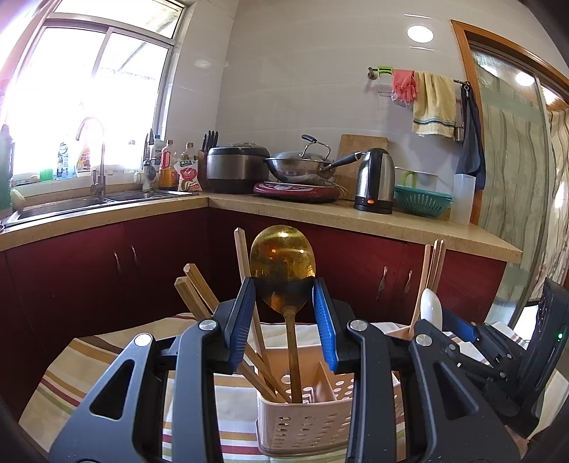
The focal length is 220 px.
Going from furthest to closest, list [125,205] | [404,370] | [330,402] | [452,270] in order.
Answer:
[125,205]
[452,270]
[330,402]
[404,370]

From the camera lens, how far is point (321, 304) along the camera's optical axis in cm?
9.6

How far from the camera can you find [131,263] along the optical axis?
0.550 meters

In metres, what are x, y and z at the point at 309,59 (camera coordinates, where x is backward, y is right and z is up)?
(-1.070, 0.153, 1.071)

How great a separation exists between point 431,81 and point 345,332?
1.230 meters

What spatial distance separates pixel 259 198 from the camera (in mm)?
856

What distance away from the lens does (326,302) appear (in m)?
0.095

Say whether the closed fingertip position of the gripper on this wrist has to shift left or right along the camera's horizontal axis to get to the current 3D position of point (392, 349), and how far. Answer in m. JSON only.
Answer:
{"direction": "right", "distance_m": 0.041}

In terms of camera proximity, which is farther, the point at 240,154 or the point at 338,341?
the point at 240,154

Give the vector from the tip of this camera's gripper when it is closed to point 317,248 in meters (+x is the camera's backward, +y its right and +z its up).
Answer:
(-0.525, 0.097, -0.020)

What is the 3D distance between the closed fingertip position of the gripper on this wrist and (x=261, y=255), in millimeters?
26

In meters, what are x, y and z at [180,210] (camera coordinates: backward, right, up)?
(-0.711, -0.367, 0.068)

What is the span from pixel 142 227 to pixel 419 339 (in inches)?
28.17

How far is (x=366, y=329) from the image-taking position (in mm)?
73

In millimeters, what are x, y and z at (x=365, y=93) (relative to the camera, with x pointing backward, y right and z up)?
(-977, 443, 752)

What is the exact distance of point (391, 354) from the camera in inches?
2.53

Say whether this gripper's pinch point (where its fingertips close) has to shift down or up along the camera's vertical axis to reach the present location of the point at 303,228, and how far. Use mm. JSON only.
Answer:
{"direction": "up", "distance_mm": 41}

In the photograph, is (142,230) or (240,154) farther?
(240,154)

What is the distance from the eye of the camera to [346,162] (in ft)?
2.406

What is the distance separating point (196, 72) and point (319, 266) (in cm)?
152.8

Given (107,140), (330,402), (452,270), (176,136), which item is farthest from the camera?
(176,136)

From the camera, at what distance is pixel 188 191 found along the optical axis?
0.979 metres

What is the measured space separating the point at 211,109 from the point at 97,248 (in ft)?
4.426

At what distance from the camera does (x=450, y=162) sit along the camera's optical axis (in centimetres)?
84.7

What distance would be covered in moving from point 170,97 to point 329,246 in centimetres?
132.0

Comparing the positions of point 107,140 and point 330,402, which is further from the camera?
point 107,140

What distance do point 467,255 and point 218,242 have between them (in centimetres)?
87.3
